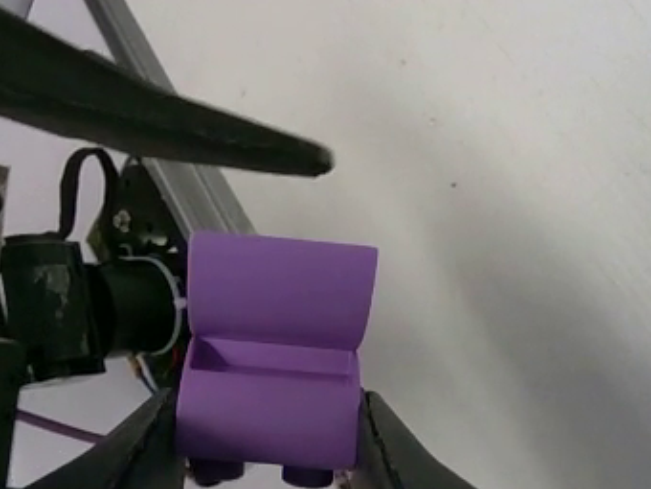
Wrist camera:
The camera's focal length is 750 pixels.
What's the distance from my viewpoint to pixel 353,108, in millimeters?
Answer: 396
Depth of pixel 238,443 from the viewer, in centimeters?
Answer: 12.5
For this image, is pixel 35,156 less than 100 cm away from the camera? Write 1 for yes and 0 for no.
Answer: 1
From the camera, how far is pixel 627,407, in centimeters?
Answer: 29.7
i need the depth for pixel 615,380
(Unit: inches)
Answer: 11.8
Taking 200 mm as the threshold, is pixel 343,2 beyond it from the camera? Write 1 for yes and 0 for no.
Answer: 1
